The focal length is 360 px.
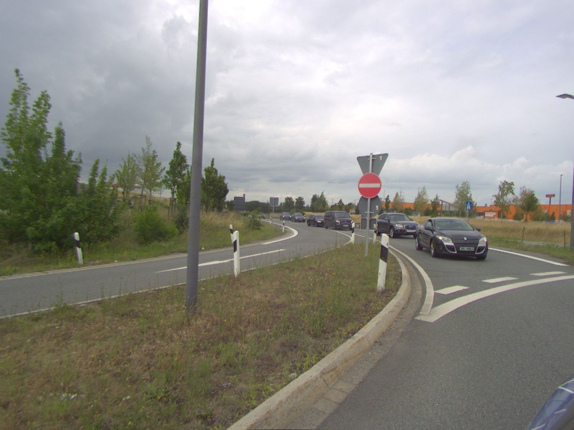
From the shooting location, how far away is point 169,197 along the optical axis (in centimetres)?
3112

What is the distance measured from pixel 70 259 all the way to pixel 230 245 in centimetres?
701

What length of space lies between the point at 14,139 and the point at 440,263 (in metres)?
17.4

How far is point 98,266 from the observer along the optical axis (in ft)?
36.1

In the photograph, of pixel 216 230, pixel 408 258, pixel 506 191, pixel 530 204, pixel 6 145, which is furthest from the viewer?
pixel 530 204

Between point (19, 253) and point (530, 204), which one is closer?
point (19, 253)

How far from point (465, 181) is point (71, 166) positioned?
53.0 m

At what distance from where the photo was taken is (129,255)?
1381 cm

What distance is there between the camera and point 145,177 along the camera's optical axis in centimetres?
2614

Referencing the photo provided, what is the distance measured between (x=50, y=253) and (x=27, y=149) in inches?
159

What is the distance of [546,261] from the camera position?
12.0m

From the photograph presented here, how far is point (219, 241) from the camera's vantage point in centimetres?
1797

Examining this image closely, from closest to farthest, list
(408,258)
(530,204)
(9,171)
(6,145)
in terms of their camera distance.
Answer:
(408,258), (9,171), (6,145), (530,204)

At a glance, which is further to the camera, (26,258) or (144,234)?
(144,234)

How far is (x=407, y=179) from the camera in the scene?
10.5 metres

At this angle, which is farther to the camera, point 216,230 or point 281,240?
point 216,230

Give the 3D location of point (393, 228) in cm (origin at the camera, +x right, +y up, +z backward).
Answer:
(709, -88, -2381)

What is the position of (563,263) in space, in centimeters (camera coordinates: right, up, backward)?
(878, -150, -1141)

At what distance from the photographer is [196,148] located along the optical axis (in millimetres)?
4466

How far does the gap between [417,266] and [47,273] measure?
10081mm

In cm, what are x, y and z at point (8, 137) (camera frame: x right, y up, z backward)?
(-1140, 308, -1445)

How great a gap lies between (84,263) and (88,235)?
365 cm

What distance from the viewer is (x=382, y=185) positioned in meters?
10.5
